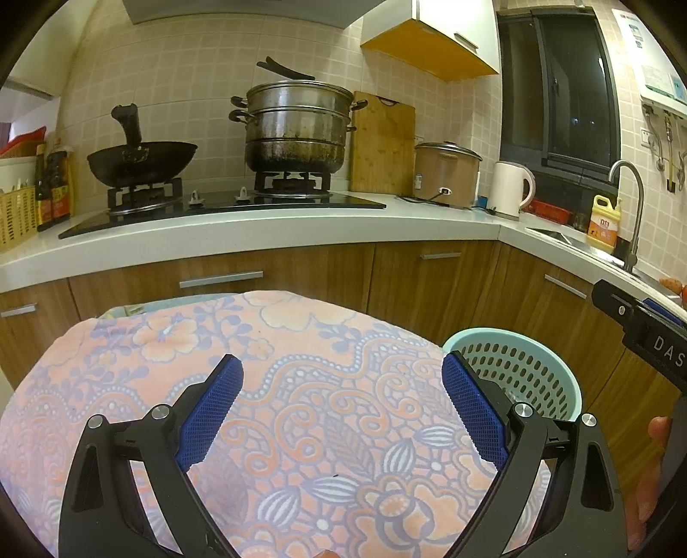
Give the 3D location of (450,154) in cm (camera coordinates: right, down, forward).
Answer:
(38.2, -46.5, 80.1)

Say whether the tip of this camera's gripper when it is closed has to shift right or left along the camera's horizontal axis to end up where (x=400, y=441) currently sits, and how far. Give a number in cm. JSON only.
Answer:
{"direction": "right", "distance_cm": 4.8}

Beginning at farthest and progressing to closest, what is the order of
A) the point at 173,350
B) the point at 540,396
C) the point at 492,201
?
1. the point at 492,201
2. the point at 540,396
3. the point at 173,350

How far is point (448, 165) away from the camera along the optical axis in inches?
32.46

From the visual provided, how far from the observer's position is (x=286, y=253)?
44.3 centimetres

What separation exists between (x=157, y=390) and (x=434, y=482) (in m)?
0.26

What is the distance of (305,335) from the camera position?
30.6cm

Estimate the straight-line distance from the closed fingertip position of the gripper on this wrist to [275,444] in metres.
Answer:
0.11

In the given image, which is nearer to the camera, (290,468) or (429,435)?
(290,468)

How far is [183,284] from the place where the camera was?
36.8 cm

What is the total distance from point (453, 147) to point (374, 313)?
68.1cm

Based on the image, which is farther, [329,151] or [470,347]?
[329,151]

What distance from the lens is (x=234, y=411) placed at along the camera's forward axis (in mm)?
195

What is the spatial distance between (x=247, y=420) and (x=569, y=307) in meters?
0.76

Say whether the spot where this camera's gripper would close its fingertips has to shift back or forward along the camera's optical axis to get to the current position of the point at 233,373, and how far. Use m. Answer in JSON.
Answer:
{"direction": "back", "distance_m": 0.031}

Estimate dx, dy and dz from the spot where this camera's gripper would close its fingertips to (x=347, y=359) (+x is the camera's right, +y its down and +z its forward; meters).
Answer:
(0.005, 0.045, 0.146)

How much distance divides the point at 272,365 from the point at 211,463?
0.405 ft

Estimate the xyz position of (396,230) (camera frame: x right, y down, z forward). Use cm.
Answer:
(10.8, -11.0, 51.9)

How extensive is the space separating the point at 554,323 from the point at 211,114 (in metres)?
1.28

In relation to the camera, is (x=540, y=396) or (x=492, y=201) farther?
(x=492, y=201)

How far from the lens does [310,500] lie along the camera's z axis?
135mm

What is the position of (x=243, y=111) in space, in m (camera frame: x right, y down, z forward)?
(-0.248, -0.432, 0.519)

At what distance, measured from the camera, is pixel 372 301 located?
58.2 cm

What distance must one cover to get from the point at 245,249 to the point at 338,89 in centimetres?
46.5

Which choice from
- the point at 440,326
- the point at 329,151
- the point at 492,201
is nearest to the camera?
the point at 329,151

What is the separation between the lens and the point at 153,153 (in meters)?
0.39

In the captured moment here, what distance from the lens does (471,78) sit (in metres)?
0.89
